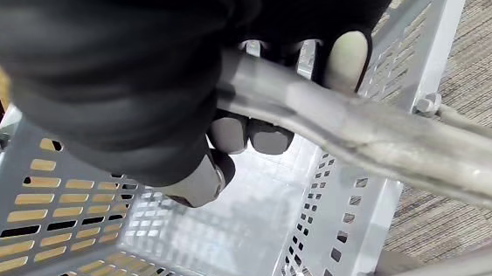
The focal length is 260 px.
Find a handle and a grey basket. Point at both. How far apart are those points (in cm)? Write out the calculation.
Handle: pixel (461, 164), depth ≈ 6.4 cm
Grey basket: pixel (85, 266), depth ≈ 28.4 cm
Difference across the image ≈ 24.0 cm
Depth difference = 28.4 − 6.4 = 22.0 cm
Distance = √(difference across the image² + depth difference²) = √(24.0² + 22.0²) = 32.6 cm
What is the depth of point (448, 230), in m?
0.567
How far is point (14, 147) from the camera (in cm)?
19.1
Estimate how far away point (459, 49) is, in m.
0.554
